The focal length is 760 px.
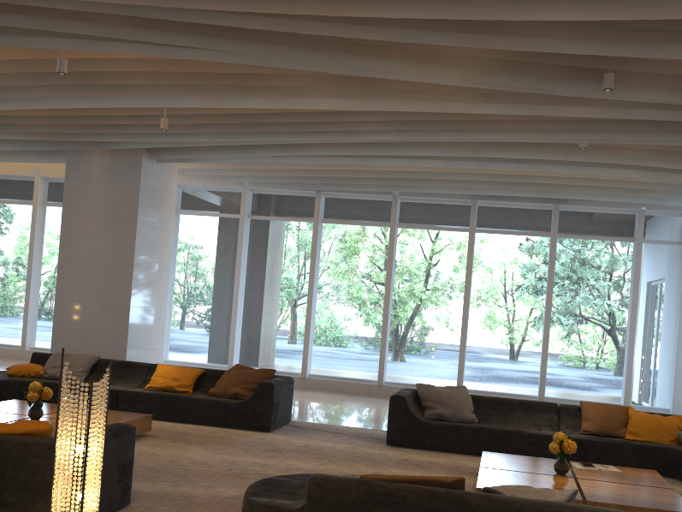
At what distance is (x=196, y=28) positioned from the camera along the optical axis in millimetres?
6264

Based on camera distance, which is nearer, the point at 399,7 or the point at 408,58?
the point at 399,7

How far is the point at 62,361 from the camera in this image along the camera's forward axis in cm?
385

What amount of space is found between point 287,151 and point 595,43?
555 cm

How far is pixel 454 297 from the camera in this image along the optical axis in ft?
43.1

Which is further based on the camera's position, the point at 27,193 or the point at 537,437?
the point at 27,193

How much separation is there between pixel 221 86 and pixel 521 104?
308 centimetres

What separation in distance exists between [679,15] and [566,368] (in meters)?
8.70

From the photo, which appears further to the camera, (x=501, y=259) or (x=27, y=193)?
(x=27, y=193)

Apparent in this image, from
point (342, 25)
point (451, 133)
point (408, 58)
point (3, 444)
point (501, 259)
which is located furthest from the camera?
point (501, 259)

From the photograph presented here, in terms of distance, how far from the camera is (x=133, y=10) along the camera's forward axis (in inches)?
225

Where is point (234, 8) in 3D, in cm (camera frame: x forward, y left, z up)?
(544, 73, 171)

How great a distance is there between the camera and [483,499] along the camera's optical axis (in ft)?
12.6

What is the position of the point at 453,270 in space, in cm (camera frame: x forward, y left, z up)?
(1319, -196, -25)

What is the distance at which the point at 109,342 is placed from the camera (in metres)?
11.6

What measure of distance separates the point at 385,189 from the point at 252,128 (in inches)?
149

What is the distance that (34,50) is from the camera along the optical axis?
8.24 metres

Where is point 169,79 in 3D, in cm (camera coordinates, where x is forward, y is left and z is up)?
(809, 177, 182)

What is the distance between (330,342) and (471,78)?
7.81m

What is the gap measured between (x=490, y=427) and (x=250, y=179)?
7.28 meters

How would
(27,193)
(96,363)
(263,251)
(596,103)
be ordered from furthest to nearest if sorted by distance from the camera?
(27,193) > (263,251) > (96,363) > (596,103)

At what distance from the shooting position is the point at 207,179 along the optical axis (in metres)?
14.1

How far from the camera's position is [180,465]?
6601 mm
